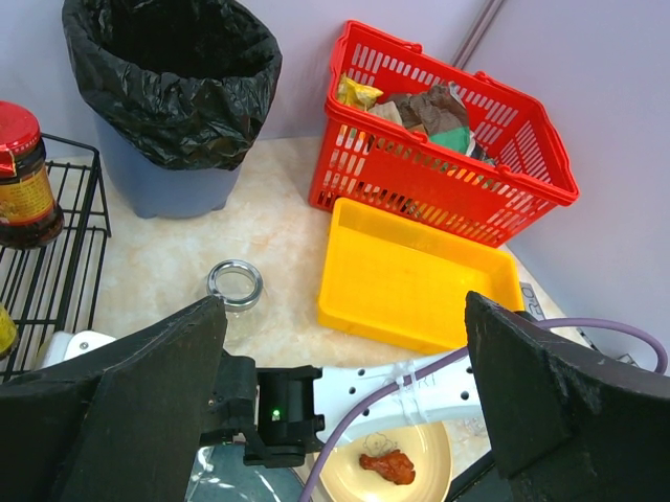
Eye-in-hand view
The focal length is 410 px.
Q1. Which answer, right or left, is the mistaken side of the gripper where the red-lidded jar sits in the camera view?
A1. right

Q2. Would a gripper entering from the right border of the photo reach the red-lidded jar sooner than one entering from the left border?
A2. no

